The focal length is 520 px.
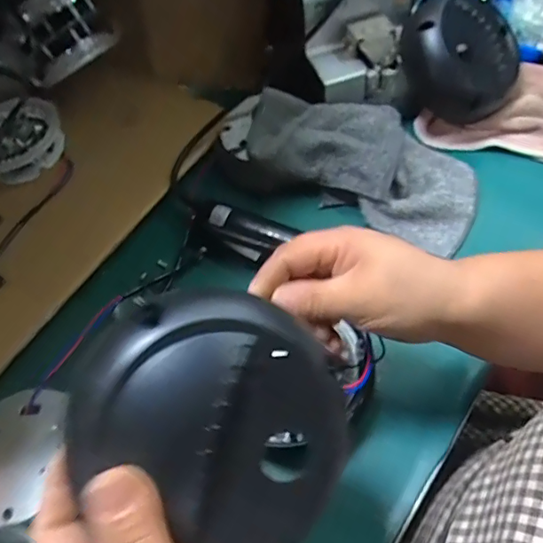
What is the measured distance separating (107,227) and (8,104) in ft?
0.74

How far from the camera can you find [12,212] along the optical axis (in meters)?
0.56

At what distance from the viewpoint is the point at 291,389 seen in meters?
0.24

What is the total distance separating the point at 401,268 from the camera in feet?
1.00

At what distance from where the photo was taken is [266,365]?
0.23 metres

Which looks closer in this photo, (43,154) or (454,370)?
(454,370)

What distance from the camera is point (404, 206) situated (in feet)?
1.64

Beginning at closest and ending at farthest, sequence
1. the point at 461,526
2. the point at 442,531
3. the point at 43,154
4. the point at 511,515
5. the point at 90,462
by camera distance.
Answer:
the point at 90,462
the point at 511,515
the point at 461,526
the point at 442,531
the point at 43,154

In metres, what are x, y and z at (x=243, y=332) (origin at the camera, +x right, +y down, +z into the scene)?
(-0.013, 0.027, 0.231)

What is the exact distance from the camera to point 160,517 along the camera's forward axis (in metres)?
0.20

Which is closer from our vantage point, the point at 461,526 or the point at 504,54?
the point at 461,526

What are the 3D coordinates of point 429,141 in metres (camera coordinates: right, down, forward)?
(0.170, -0.140, 0.555)

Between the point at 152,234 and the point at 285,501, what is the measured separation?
34.8 centimetres

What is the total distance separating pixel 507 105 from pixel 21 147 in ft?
1.78

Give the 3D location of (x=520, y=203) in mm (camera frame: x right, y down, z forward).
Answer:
(283, -77, 586)

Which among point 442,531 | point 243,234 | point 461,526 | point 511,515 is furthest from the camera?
point 243,234

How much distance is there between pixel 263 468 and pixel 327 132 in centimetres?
37.1

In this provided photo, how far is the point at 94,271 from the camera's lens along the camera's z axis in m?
0.52

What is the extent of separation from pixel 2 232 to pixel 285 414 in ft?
1.45

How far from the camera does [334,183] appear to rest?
0.52m

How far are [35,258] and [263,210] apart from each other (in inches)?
9.47

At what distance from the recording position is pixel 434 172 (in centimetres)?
51.9
